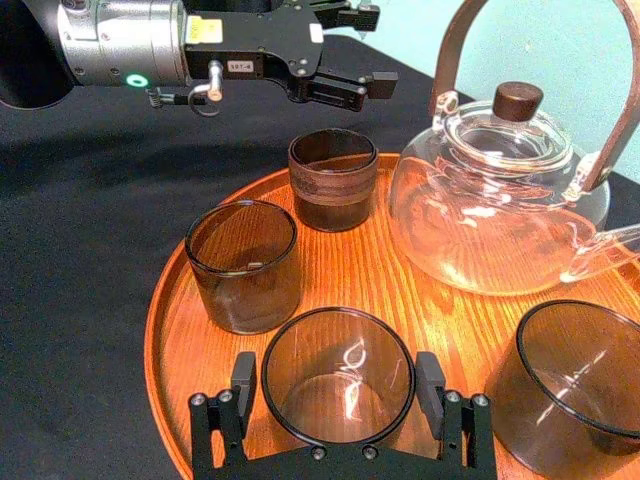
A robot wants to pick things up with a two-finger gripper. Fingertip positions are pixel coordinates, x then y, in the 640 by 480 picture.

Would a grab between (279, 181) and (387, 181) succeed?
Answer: Yes

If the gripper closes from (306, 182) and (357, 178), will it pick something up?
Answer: No

